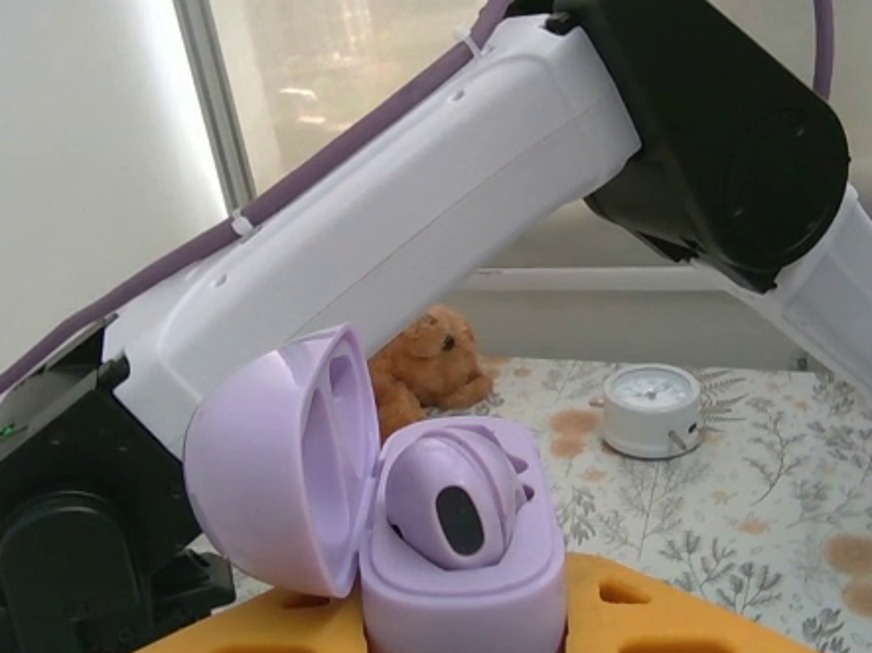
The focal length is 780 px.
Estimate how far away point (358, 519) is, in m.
0.08
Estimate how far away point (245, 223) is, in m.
0.24
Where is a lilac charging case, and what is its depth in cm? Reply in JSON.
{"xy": [285, 458], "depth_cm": 7.0}
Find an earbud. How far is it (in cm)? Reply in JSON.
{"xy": [454, 490], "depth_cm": 7.2}
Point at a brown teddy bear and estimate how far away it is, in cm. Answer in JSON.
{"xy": [429, 365], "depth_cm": 75.3}
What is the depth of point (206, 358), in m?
0.23
